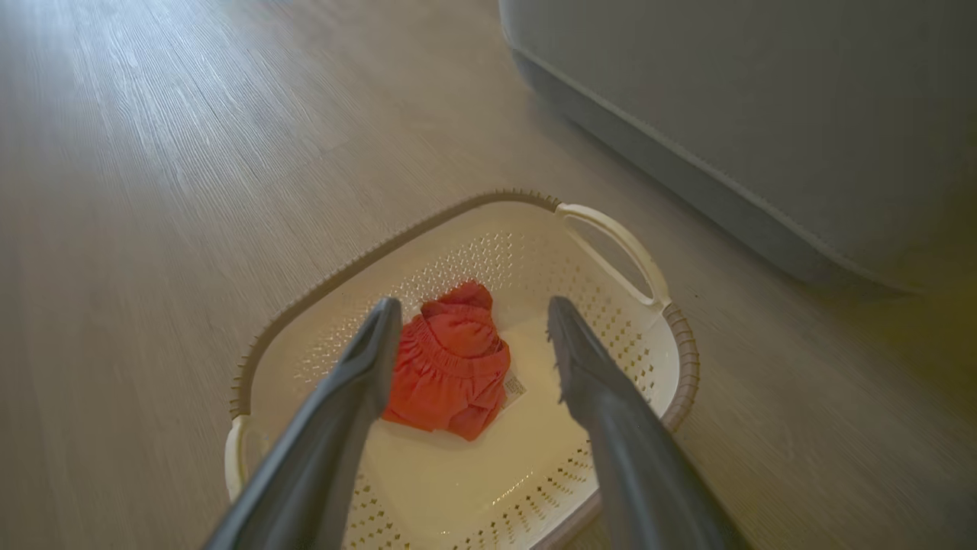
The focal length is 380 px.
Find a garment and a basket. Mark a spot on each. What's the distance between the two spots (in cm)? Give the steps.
Garment: at (453, 354), depth ≈ 34.1 cm
Basket: at (497, 491), depth ≈ 34.0 cm
Gap in the image plane ≈ 13.3 cm
Depth gap = 34.1 - 34.0 = 0.1 cm
Straight-line distance = √(gap in the image plane² + depth gap²) = √(13.3² + 0.1²) = 13.3 cm
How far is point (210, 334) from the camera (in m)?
0.44
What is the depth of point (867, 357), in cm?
38.8
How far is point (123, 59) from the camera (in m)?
0.76
